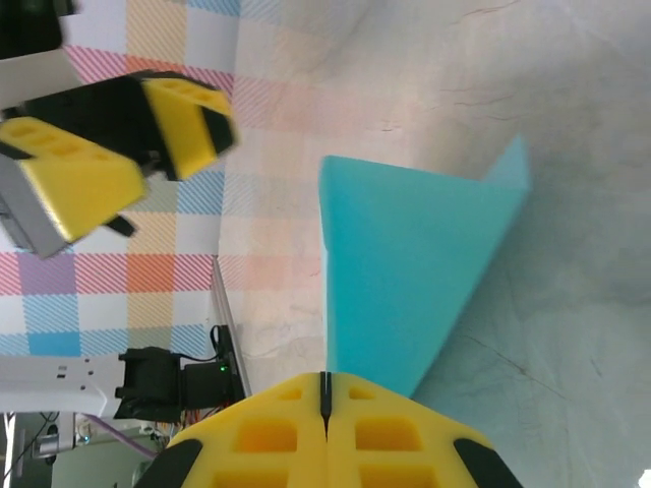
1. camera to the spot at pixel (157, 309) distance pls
Looks like 82.4 cm.
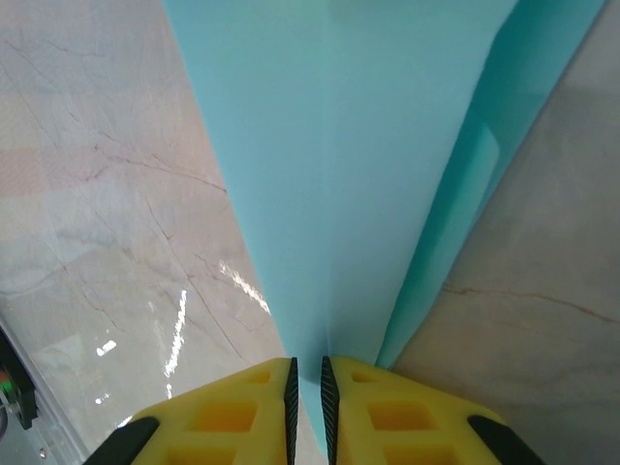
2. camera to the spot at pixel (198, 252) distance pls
Looks like 11.7 cm.
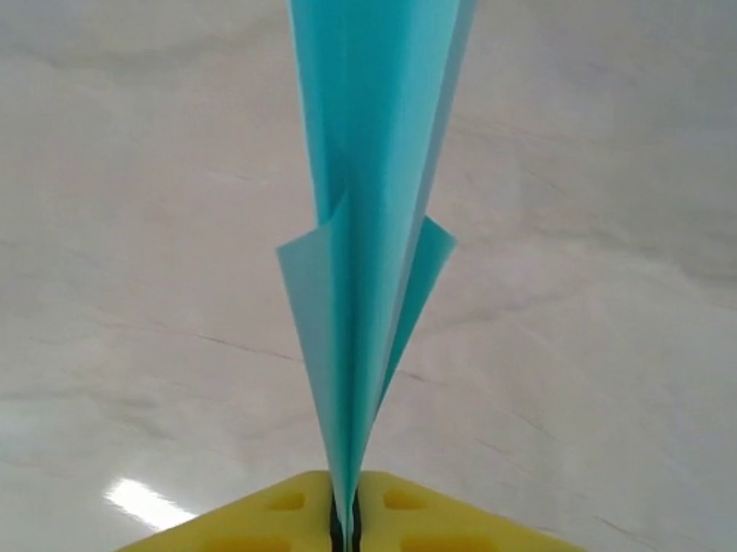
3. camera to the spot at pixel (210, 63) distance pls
Looks like 29.6 cm.
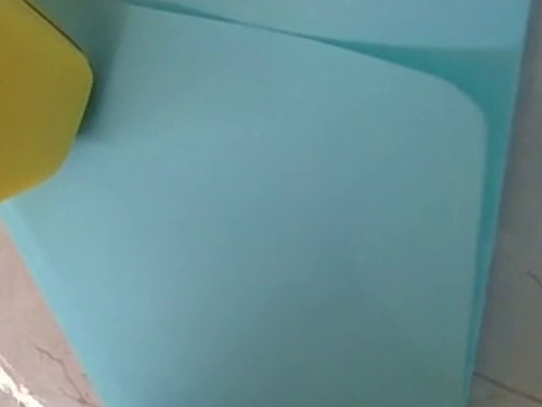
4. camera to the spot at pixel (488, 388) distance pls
Looks like 7.5 cm.
